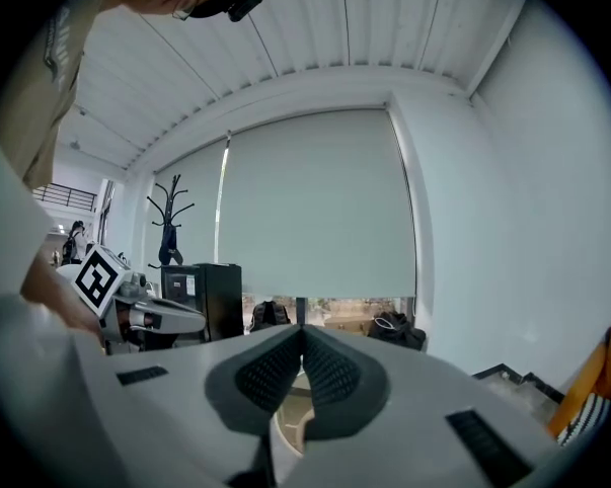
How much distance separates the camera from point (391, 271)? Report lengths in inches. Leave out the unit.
41.7
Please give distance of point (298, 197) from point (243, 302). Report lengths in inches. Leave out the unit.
42.0
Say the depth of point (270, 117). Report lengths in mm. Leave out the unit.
1417
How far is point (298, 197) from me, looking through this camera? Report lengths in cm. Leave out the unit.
126.9
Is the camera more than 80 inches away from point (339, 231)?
no
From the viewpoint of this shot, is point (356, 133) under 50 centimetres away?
no
